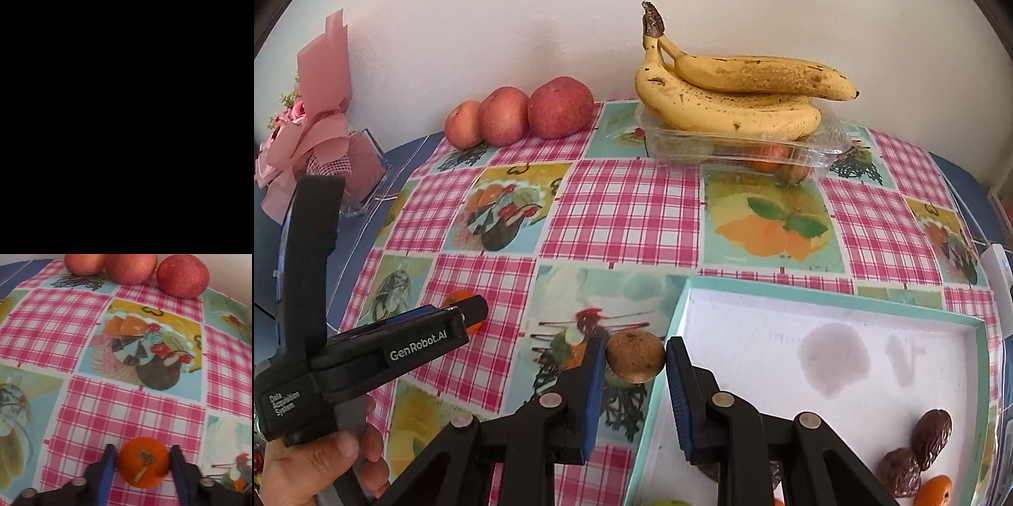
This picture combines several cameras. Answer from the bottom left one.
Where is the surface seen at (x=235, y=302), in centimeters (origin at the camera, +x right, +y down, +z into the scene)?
(19.6, -15.3, 25.3)

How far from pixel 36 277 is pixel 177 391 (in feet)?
0.936

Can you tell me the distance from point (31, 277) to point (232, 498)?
0.365 meters

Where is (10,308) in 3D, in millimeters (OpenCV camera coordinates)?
(-157, -102, 184)

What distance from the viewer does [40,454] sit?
11.3 centimetres

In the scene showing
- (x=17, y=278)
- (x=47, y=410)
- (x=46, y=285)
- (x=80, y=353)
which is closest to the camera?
(x=47, y=410)

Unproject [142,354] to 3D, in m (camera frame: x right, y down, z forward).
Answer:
(0.015, -0.024, 0.160)

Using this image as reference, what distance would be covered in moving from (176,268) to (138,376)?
0.156 metres

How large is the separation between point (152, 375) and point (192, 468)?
0.088 meters

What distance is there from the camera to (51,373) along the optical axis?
0.475ft

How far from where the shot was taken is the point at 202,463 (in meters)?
0.120

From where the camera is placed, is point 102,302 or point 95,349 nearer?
point 95,349

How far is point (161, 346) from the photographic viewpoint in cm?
16.7

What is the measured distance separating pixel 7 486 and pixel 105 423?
101 millimetres

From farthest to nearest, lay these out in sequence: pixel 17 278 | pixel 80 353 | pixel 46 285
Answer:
1. pixel 17 278
2. pixel 46 285
3. pixel 80 353

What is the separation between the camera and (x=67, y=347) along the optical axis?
0.157m

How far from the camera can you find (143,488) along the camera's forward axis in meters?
0.098

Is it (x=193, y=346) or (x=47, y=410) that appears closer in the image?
(x=47, y=410)

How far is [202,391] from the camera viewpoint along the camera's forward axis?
148 millimetres

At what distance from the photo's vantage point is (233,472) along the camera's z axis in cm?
11.6

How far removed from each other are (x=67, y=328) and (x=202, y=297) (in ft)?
0.683

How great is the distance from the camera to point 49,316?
0.176 meters

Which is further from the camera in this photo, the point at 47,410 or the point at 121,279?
the point at 121,279
